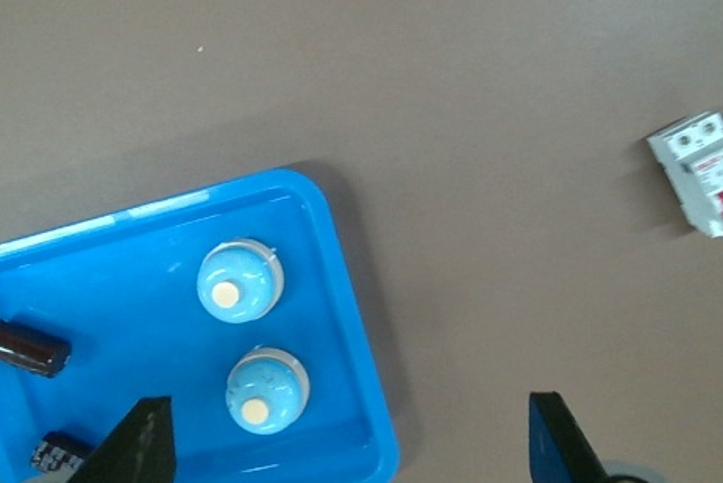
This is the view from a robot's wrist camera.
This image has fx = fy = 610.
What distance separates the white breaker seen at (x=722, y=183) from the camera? The z-distance from the camera to the white breaker seen at (x=722, y=183) is 37.5 cm.
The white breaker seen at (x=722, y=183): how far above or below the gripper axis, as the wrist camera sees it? From the hand camera's perspective, the white breaker seen at (x=722, y=183) is offset from the gripper centerline by 3.6 cm up.
